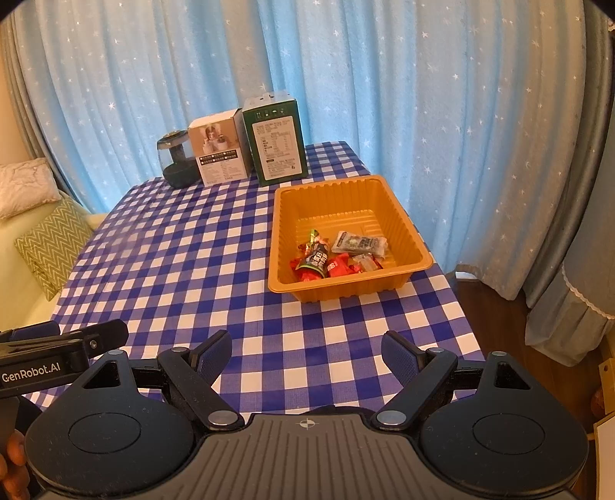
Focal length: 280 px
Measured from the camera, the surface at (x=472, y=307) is 122 cm away.
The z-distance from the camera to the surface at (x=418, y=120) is 82 cm.
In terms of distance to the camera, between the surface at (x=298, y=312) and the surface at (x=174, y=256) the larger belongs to the surface at (x=174, y=256).
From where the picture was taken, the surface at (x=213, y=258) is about 53 cm away.
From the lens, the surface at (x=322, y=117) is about 85 cm away.
